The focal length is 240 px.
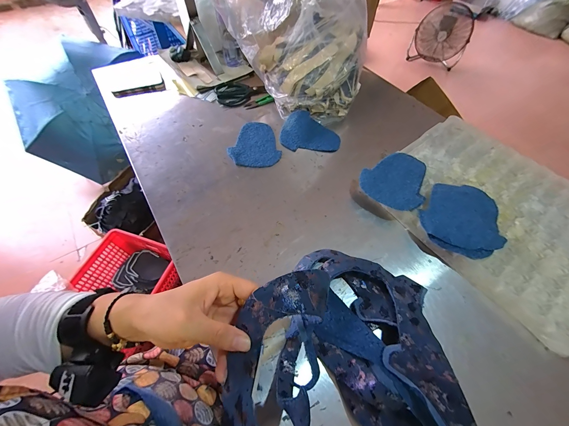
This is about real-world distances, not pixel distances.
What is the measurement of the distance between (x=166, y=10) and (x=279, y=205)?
3.551ft

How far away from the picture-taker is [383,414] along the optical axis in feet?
1.004

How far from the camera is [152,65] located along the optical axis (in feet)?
2.681

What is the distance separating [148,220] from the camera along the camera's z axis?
1.237m

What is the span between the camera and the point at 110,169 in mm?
1585

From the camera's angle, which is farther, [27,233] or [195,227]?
[27,233]

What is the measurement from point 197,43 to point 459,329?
41.98 inches

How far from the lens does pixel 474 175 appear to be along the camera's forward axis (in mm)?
557

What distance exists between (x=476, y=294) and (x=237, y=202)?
19.04 inches

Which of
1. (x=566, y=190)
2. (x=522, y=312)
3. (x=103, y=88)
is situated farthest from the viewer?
(x=103, y=88)

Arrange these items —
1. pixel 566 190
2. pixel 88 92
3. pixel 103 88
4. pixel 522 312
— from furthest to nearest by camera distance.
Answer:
1. pixel 88 92
2. pixel 103 88
3. pixel 566 190
4. pixel 522 312

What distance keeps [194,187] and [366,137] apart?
46.6 cm

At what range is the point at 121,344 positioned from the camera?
236 mm

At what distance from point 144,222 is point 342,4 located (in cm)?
121.2

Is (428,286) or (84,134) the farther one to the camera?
(84,134)

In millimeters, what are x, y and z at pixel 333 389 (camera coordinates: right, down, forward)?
(71, 255, 345)

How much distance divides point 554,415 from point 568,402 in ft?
0.118

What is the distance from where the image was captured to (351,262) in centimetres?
42.1

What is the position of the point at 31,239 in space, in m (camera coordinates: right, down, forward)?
(-1.518, 0.161, 1.438)

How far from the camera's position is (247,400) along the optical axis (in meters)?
0.181

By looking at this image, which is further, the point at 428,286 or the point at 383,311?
the point at 428,286

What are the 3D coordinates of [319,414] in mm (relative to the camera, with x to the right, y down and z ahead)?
(48, 277, 330)

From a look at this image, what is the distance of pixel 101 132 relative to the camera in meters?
1.428
